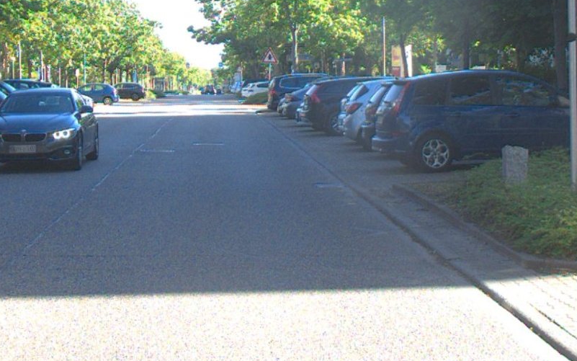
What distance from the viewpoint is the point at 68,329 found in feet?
24.2

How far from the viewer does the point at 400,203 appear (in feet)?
47.8

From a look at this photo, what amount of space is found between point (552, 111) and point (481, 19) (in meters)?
24.6

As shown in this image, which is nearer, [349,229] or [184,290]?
[184,290]

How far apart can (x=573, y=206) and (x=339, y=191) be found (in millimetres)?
6932

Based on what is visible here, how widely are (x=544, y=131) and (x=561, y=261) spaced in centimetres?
1013

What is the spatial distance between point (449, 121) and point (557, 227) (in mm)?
9420

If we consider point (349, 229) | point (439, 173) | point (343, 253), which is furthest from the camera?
point (439, 173)

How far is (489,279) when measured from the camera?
363 inches

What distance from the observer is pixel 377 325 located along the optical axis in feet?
24.7

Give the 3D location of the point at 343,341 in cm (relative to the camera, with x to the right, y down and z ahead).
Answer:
(33, 91, 708)

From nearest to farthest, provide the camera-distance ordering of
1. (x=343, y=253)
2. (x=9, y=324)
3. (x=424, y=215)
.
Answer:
(x=9, y=324), (x=343, y=253), (x=424, y=215)

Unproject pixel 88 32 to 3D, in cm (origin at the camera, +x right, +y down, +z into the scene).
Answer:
(-1365, -958, 7847)

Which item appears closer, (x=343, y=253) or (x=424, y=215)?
(x=343, y=253)

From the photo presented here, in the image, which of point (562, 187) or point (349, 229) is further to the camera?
point (349, 229)

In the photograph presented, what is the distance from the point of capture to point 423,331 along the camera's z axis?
24.3ft

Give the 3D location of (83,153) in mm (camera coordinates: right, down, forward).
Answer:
(-3658, -464, 20637)

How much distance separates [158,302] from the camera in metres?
8.30

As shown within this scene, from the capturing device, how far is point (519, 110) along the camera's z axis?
1926cm

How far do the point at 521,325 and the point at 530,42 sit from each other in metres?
37.9

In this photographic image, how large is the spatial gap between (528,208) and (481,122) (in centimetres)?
823

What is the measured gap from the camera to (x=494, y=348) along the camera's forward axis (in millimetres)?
7047

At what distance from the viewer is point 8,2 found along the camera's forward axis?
2104 inches
